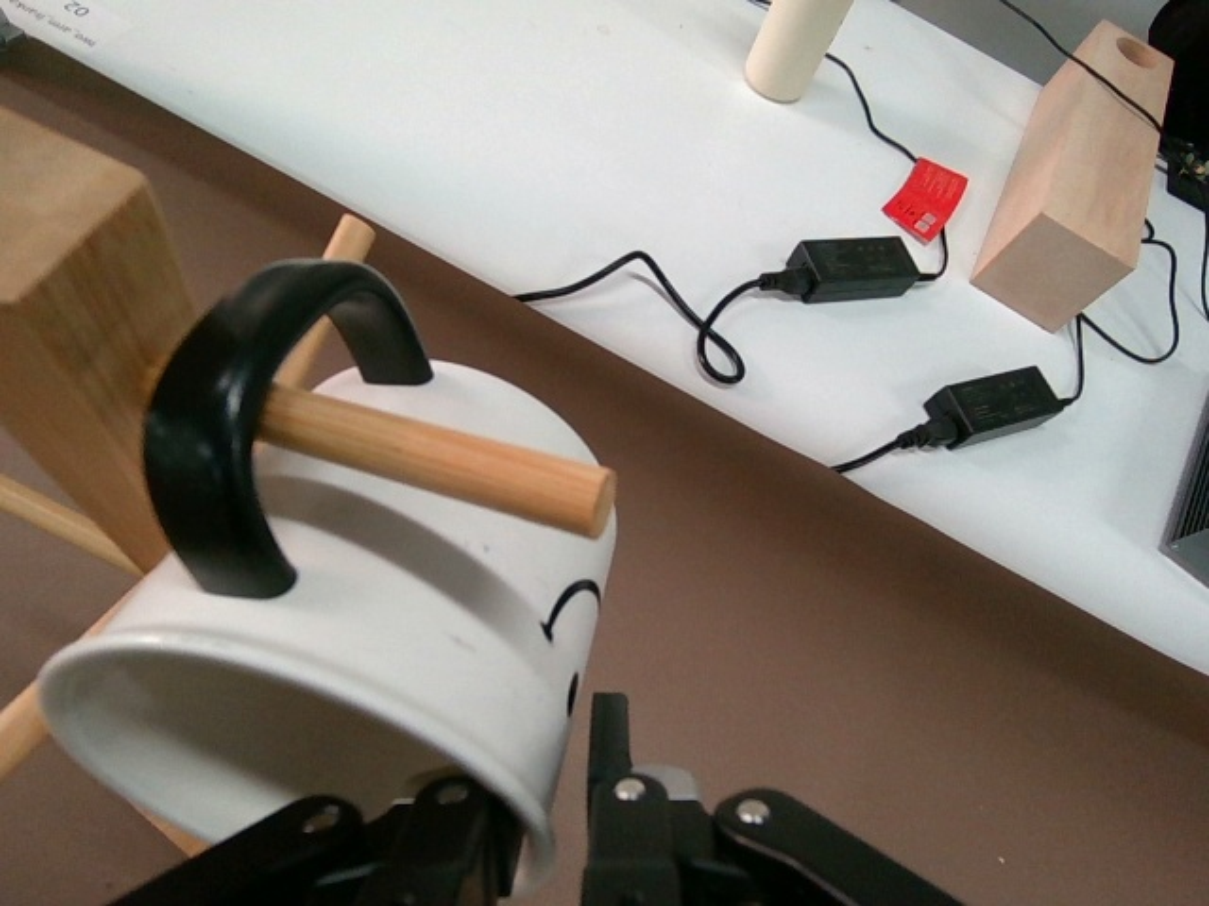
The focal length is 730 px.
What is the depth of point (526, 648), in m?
0.13
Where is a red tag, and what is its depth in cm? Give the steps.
Position in the image: (926, 202)
Edge pixels: (905, 181), (951, 214)
Size in pixels = √((951 - 905)² + (214 - 181)²) = 57 px
Physical size ≈ 5.6 cm
Distance from the camera = focal length × physical size / size in pixels = 730 × 5.6 / 57 = 71.7 cm
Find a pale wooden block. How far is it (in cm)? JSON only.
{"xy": [1064, 236], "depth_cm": 61.3}
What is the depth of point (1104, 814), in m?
0.46
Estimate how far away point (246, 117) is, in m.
0.56
